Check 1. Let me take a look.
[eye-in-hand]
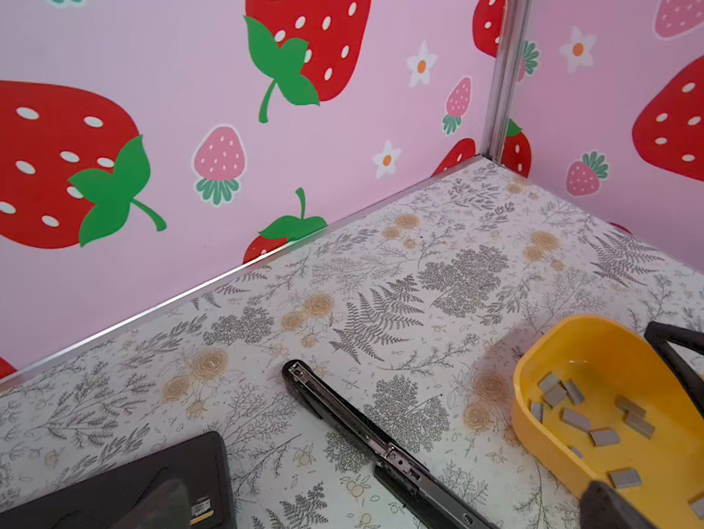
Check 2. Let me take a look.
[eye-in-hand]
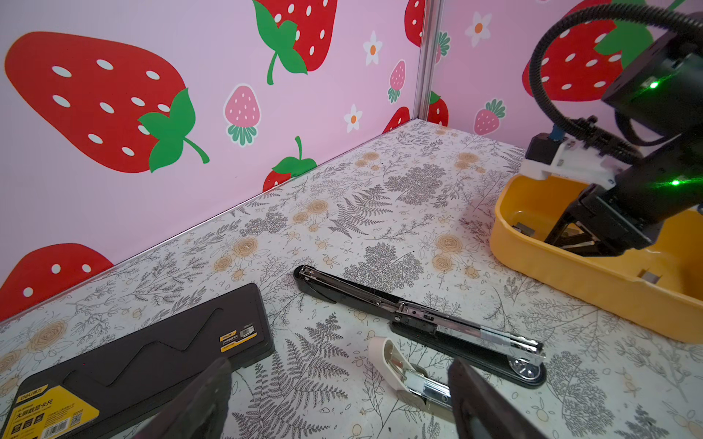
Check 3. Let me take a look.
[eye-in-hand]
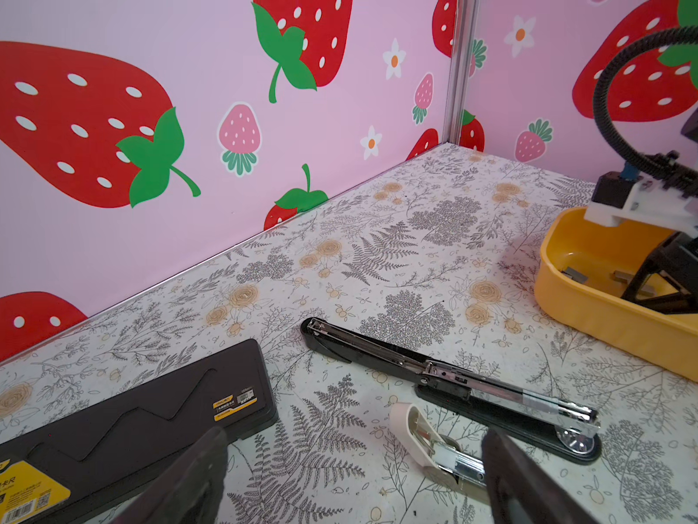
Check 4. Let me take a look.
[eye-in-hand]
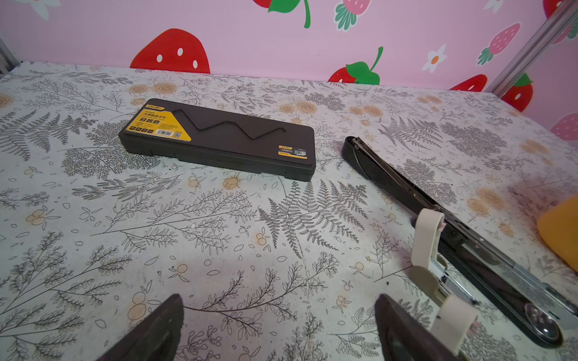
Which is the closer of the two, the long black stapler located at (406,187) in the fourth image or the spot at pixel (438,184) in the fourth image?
long black stapler located at (406,187) in the fourth image
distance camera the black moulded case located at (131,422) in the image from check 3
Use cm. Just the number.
27.0
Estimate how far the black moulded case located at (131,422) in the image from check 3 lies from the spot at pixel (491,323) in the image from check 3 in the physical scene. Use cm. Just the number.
38.3
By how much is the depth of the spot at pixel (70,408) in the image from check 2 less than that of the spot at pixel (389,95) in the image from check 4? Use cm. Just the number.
24.7
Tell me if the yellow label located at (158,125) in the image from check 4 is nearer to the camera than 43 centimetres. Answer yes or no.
yes
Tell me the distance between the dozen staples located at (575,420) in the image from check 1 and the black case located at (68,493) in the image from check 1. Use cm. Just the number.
48.1
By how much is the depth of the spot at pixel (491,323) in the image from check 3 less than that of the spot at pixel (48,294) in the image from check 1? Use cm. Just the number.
15.9
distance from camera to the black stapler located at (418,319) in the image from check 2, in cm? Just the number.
26.7
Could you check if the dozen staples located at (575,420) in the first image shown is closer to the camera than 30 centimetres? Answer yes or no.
no
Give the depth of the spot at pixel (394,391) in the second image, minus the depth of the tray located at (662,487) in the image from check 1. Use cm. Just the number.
-10.0
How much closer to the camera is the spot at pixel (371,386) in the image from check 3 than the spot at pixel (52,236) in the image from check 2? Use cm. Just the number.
6.3
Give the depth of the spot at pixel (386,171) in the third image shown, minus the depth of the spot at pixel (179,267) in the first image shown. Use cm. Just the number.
11.0
